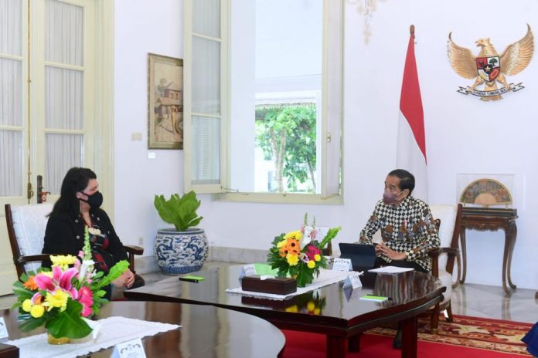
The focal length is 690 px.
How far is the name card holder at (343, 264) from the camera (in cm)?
408.2
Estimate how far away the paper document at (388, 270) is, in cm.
418.4
